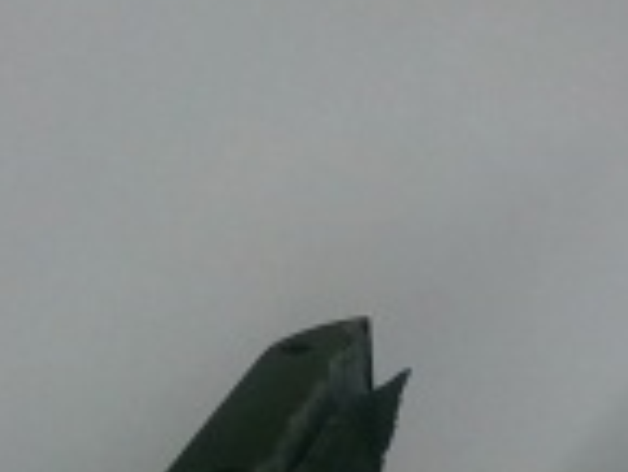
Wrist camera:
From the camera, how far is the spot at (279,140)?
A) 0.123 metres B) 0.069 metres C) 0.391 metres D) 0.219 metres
D
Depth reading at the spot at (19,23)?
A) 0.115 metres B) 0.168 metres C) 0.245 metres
C
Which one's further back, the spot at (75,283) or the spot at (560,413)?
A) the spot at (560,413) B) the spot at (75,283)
B
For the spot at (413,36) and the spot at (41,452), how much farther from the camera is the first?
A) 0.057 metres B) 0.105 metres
A
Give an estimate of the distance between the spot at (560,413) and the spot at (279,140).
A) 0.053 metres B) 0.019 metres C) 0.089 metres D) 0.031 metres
C
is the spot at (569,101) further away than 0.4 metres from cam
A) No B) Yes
A
